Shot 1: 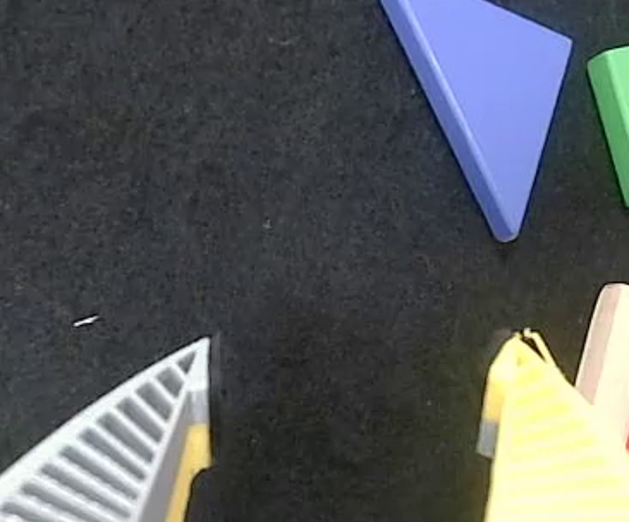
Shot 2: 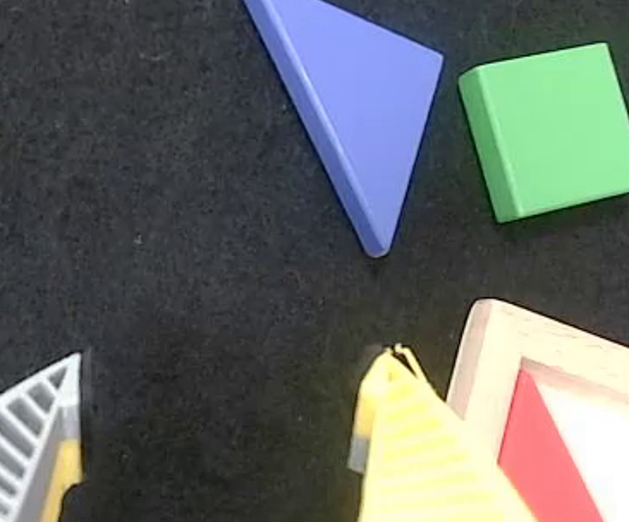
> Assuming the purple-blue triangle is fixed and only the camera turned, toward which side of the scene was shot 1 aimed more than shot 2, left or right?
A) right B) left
B
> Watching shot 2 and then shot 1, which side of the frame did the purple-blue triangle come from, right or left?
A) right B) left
B
